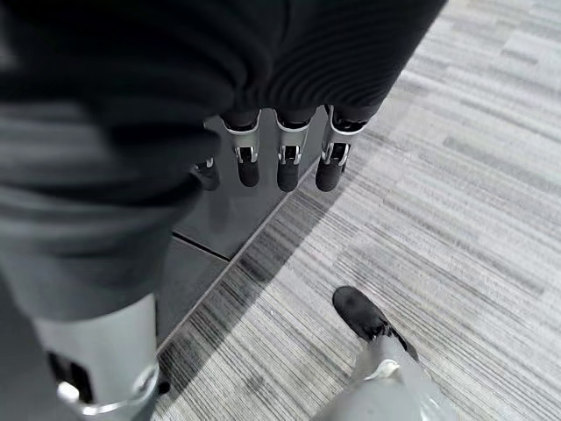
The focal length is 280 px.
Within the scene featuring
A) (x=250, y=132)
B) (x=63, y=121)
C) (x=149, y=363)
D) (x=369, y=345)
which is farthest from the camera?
(x=369, y=345)

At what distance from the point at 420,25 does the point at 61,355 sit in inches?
4.57

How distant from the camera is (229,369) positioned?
22.89 inches

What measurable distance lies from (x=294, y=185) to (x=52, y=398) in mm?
309

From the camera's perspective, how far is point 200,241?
0.339 meters

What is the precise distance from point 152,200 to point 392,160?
0.691 m

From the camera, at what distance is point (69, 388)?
68mm

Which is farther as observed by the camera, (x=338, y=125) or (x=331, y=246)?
(x=331, y=246)

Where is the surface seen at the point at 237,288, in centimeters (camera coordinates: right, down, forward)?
(-6.9, 14.7, 63.8)

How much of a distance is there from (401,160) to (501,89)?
0.297 metres

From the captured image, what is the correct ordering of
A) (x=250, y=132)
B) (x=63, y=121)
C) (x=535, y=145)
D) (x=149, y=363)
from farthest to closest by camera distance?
(x=535, y=145) → (x=250, y=132) → (x=149, y=363) → (x=63, y=121)

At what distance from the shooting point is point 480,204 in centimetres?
57.2

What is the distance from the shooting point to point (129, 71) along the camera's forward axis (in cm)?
4.6

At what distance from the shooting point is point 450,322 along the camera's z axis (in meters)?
0.513

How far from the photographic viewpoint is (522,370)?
1.525 feet

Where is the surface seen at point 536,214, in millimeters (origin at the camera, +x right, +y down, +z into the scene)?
(531, -20, 540)

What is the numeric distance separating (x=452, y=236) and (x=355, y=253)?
19.4cm

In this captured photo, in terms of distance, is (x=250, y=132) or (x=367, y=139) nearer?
(x=250, y=132)

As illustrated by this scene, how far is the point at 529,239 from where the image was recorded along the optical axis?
0.528m

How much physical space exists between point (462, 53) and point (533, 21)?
207 millimetres

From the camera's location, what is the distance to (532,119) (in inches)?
23.88

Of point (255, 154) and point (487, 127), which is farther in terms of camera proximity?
point (487, 127)

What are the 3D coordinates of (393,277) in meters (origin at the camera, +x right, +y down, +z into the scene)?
(0.257, 0.108, 0.563)
